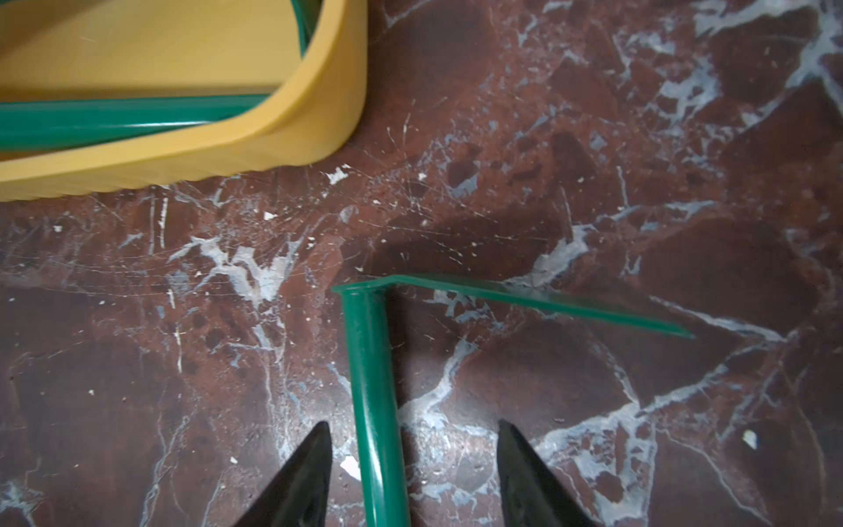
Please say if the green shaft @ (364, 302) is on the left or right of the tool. Left, as far as I can tell.
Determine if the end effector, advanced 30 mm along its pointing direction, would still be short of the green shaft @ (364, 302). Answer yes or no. Yes.
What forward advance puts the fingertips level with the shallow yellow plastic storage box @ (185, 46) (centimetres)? Close to 17 cm.
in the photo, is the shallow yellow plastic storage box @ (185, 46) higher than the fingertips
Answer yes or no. Yes.
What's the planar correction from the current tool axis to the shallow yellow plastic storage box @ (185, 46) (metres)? The sideways and vertical offset from the gripper's axis to the shallow yellow plastic storage box @ (185, 46) is 0.15 m to the left and 0.12 m up.
